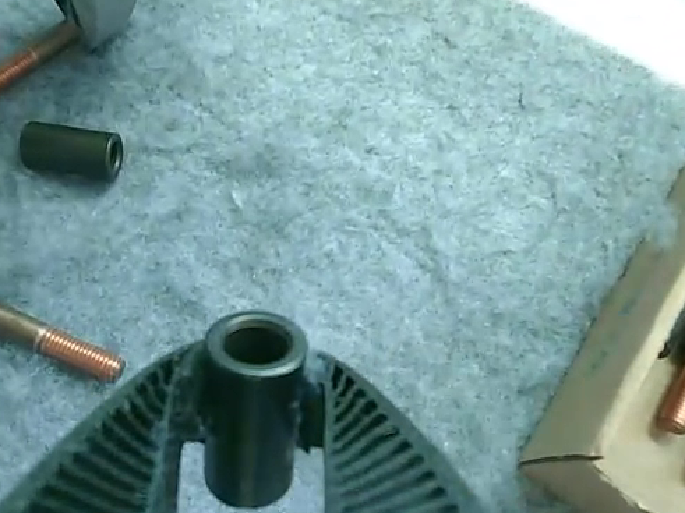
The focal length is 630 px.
Operator: What's the span of the sleeve along its longest direction?
Robot: 38 mm
Operator: From this photo, how wide is the sleeve?
Robot: 20 mm
Operator: What is the distance between the camera and the sleeve?
Robot: 109 mm
